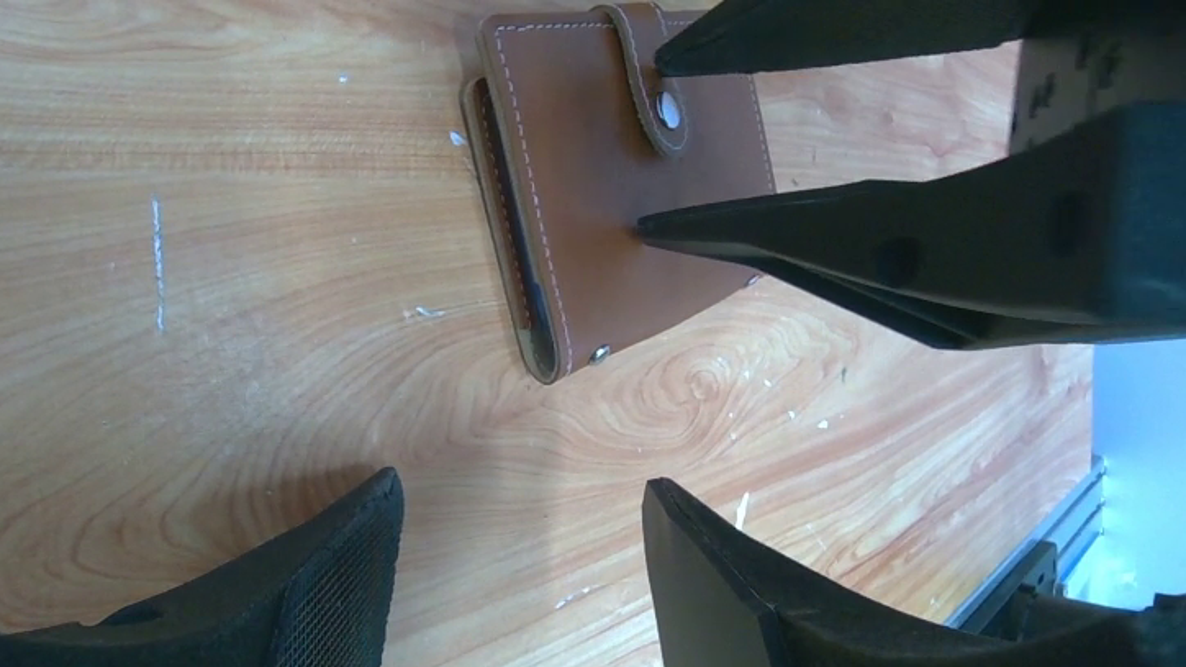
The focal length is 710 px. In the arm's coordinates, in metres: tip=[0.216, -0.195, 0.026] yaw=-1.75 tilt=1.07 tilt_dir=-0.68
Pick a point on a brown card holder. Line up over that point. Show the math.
Brown card holder: at (580, 156)
Spot straight below the gripper: (461, 478)
Gap right in the image ≈ 0.021 m
Gap up in the image ≈ 0.076 m
Image right, in the arm's axes = (cos(yaw), sin(yaw)) = (cos(-1.75), sin(-1.75)) = (-0.178, -0.984)
Image up, in the arm's axes = (-sin(yaw), cos(yaw)) = (0.984, -0.178)
Move = gap right · image right + gap up · image up = 0.021 · (-0.178, -0.984) + 0.076 · (0.984, -0.178) = (0.071, -0.034) m
Goal = tip + move = (0.216, -0.195) + (0.071, -0.034) = (0.287, -0.229) m
Length of the move = √(0.071² + (-0.034)²) = 0.079 m
Lined up before moving (within 0.02 m)? 0.079 ≥ 0.02, so no
